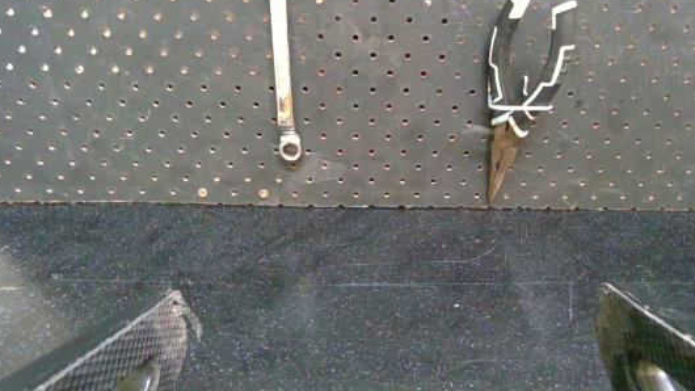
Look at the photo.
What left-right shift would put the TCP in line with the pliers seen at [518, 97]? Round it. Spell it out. nine centimetres to the right
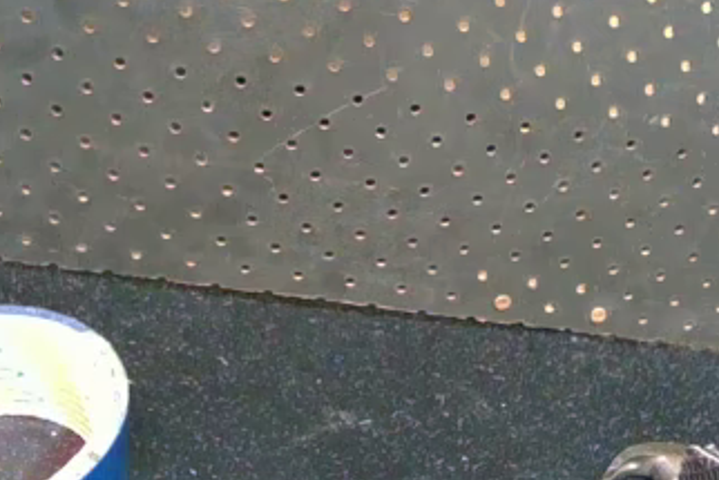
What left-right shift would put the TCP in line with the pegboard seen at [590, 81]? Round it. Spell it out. eleven centimetres to the right
